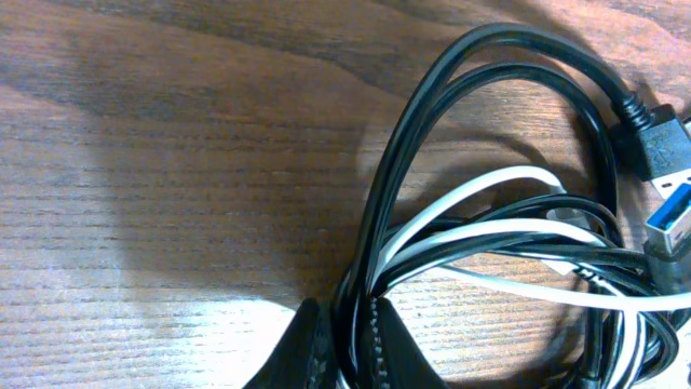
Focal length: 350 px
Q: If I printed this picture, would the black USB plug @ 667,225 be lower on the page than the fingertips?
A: no
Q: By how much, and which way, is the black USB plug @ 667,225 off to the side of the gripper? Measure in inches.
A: 3.4 in right
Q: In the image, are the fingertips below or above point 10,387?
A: above
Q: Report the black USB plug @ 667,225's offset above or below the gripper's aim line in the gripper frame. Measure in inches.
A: 0.9 in up
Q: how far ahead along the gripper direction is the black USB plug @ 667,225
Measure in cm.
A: approx. 1.0 cm
